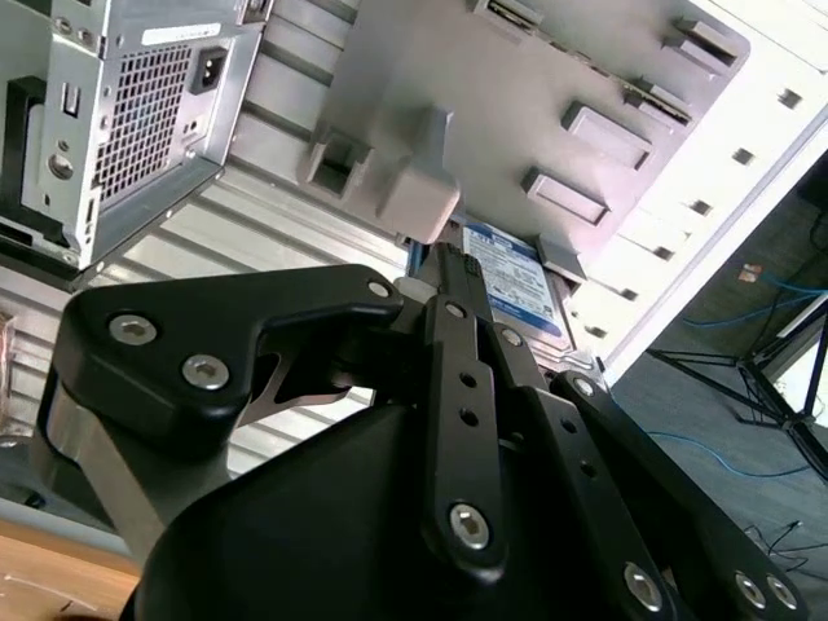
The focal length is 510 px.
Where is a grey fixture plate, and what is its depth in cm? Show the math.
Location: (418, 54)
Edges: (333, 85), (685, 135)
Apparent size = √((685 − 333)² + (135 − 85)²) = 356 px
Real size ≈ 22.5 cm
Depth = focal length × real size / apparent size = 510 × 22.5 / 356 = 32.2 cm
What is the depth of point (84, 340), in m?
0.070
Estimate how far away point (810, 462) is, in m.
1.013
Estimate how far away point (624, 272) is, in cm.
38.3
